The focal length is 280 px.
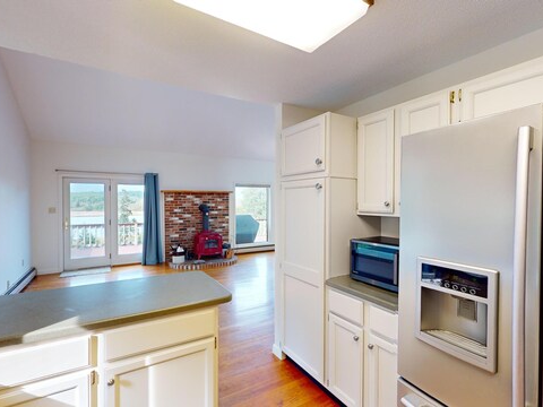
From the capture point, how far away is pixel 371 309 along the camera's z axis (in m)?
1.67

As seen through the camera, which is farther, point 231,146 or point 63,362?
point 231,146

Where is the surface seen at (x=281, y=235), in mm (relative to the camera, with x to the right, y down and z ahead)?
(76, 284, 2446)

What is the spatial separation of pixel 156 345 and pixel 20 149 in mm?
4992

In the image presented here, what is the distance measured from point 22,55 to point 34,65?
19cm

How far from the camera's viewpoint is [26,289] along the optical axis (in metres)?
4.08

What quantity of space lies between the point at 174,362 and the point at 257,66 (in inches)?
69.1

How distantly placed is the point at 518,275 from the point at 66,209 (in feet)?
21.2

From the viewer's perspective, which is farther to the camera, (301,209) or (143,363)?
(301,209)

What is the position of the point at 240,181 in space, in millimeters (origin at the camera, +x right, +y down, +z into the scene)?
(-837, -577, 7167)

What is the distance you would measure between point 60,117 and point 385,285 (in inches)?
217

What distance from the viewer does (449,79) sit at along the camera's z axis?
1.84 metres

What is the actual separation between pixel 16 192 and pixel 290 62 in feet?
15.5

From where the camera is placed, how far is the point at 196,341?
134cm

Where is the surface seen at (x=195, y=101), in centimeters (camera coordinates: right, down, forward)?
(-133, -176, 468)

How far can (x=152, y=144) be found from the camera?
18.9 feet

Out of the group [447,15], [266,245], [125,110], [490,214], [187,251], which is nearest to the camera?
[490,214]

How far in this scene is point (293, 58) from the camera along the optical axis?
1.70 metres

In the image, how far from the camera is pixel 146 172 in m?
5.93

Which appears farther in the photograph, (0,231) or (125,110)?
(125,110)

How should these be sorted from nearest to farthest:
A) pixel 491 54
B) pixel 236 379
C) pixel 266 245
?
pixel 491 54 → pixel 236 379 → pixel 266 245

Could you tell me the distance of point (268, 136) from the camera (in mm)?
6011

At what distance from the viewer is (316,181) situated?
206 centimetres
